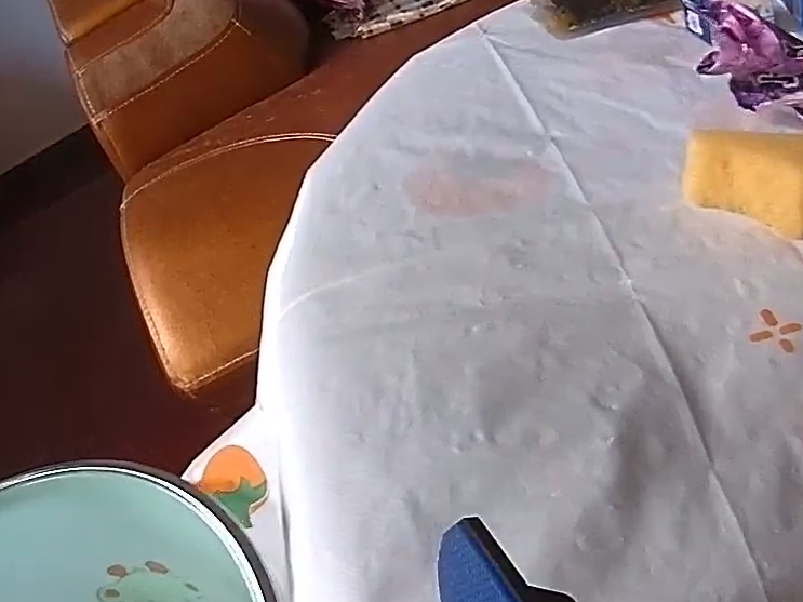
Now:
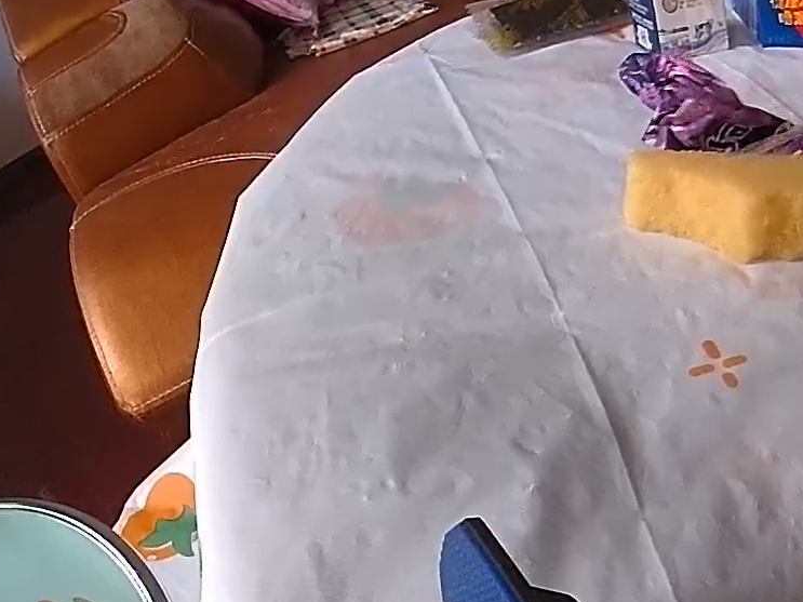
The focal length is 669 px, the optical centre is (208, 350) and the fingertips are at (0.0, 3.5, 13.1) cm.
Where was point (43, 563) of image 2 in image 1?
[117, 527]
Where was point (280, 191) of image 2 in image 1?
[352, 163]
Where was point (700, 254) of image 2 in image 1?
[755, 229]
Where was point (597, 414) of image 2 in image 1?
[666, 375]
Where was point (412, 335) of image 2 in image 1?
[491, 299]
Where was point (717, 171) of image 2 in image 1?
[772, 150]
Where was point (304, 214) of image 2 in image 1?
[376, 186]
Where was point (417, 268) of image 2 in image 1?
[493, 237]
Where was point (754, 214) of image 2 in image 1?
out of view
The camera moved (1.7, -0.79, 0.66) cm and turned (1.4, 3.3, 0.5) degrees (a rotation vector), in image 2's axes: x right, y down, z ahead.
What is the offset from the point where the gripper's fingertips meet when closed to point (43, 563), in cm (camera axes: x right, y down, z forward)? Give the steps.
In image 1: (117, 527)
Lens distortion: too large to triangulate
Depth by eye ≈ 27.4 cm
Right of the camera ≈ -7.1 cm
Down from the camera ≈ 9.3 cm
From the fingertips = (right, down, depth) - fingertips = (-7.1, 9.3, 27.4) - (0.0, 3.5, 13.1) = (-7.1, 5.8, 14.3) cm
Between the fingers? no
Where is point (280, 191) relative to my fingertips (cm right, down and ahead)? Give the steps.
In image 1: (352, 163)
Lens distortion: too large to triangulate
Depth by eye ≈ 32.4 cm
Right of the camera ≈ 3.6 cm
Down from the camera ≈ -7.9 cm
From the fingertips = (right, down, depth) - fingertips = (3.6, -7.9, 32.4) - (0.0, 3.5, 13.1) = (3.6, -11.4, 19.3) cm
Between the fingers? no
